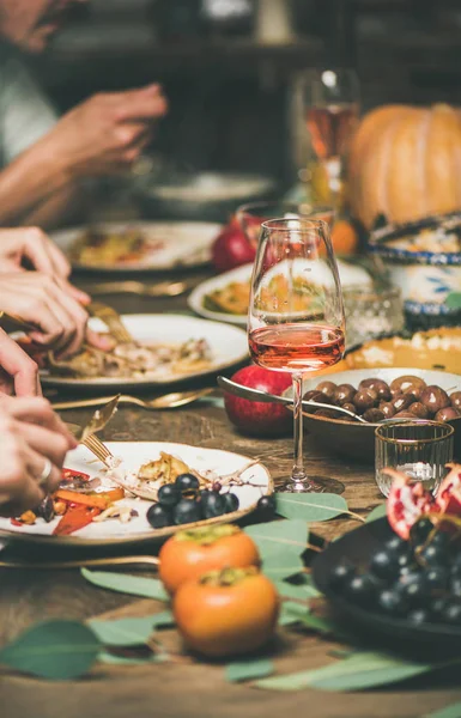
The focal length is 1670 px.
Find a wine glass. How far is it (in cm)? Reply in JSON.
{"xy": [296, 314], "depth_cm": 130.8}
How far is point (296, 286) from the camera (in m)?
1.312
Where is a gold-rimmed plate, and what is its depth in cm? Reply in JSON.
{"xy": [165, 333], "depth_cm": 181.1}
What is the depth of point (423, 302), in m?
1.744
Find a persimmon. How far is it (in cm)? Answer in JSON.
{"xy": [226, 612], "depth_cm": 105.0}
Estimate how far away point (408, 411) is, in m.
1.367
